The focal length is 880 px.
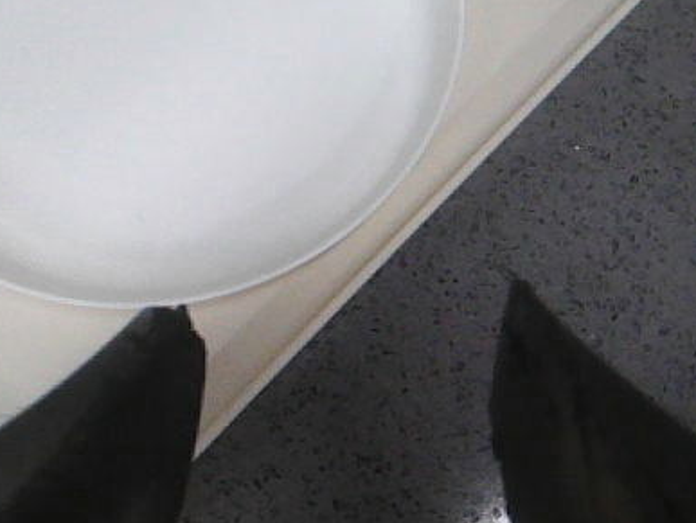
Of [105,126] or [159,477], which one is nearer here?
[159,477]

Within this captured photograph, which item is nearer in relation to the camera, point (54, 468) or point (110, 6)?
point (54, 468)

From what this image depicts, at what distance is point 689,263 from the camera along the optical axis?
0.255 meters

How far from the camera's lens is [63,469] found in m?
0.082

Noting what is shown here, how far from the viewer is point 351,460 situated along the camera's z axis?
24.2cm

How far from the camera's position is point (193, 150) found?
263 millimetres

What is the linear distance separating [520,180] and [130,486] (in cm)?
18.7

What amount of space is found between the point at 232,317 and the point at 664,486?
0.181 metres

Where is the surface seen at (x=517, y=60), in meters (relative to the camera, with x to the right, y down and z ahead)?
(0.053, -0.063, 0.272)

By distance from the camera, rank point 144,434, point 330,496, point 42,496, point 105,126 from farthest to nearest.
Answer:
point 105,126
point 330,496
point 144,434
point 42,496

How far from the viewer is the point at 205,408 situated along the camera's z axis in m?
0.241

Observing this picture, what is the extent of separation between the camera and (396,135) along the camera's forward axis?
0.257 metres

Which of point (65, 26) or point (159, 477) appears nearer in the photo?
point (159, 477)

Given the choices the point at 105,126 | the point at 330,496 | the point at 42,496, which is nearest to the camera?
the point at 42,496

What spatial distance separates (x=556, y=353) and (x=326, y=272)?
15.1cm

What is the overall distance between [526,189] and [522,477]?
6.27 inches

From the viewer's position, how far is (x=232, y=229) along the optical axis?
0.836ft

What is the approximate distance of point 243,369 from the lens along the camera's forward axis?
245mm

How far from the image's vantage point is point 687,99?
26.9cm

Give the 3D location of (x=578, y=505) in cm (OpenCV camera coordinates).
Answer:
(2.4, 2.5, 9.6)

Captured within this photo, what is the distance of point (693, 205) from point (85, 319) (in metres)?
0.178

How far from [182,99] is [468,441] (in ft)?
0.428

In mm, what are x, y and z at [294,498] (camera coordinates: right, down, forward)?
(-14, 62, 240)
